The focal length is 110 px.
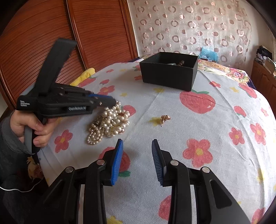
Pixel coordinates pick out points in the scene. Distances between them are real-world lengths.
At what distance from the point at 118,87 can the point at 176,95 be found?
0.15 metres

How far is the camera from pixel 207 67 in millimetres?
912

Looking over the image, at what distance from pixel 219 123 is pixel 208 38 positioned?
80.71 inches

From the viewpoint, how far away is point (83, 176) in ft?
0.20

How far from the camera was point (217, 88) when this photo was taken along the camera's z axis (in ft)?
0.68

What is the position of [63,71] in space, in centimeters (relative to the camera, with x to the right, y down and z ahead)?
(-59.6, -36.7, 65.0)

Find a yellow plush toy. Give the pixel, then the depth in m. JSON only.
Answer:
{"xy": [84, 76], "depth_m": 0.574}

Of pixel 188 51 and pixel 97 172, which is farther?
pixel 188 51

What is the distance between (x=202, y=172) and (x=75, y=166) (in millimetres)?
167

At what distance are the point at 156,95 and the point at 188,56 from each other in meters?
0.18

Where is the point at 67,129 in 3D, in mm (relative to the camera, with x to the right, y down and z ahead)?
(-153, 28, 195)

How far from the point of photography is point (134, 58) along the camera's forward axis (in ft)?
4.21

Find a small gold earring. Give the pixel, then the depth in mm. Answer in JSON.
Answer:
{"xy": [165, 118], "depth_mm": 163}

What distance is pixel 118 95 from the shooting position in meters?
0.24

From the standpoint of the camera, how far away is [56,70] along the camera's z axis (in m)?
0.09

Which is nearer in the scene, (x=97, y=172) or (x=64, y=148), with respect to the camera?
(x=97, y=172)

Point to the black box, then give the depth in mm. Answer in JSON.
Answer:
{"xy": [167, 76], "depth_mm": 217}

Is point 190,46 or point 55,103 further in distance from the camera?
point 190,46

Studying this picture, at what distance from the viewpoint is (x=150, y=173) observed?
115mm

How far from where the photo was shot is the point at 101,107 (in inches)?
8.86
